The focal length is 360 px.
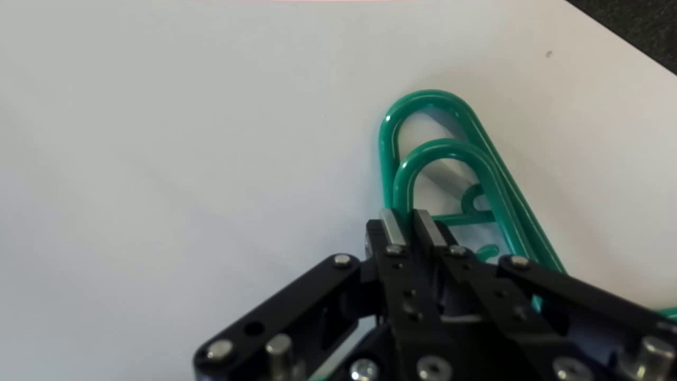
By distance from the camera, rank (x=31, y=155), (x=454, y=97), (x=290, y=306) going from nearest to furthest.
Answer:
(x=290, y=306) → (x=454, y=97) → (x=31, y=155)

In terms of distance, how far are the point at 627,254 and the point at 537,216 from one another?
45 mm

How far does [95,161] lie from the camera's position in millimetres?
187

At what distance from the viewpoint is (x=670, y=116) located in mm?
168

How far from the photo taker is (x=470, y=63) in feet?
0.568

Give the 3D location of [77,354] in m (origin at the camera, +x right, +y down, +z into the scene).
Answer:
(-0.135, 0.087, 0.191)

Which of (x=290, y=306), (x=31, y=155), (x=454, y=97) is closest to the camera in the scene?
(x=290, y=306)

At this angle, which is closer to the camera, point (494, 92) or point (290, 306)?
point (290, 306)

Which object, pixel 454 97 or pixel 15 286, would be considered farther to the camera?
pixel 15 286

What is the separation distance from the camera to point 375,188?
0.178 meters

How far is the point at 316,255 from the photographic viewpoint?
0.181 meters

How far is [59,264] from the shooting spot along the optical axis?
0.625 feet

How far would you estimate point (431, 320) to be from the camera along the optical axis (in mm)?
86

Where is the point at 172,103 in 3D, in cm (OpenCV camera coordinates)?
(-8.2, -4.4, 18.4)

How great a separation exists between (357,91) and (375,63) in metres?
0.016

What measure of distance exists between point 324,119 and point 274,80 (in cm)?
3.2

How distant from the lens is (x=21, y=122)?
0.190 metres

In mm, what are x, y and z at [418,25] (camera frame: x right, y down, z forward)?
(41, -79, 174)

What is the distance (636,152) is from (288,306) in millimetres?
176

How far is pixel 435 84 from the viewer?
17.5 cm

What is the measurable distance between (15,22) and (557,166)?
11.12 inches

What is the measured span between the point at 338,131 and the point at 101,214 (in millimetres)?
130
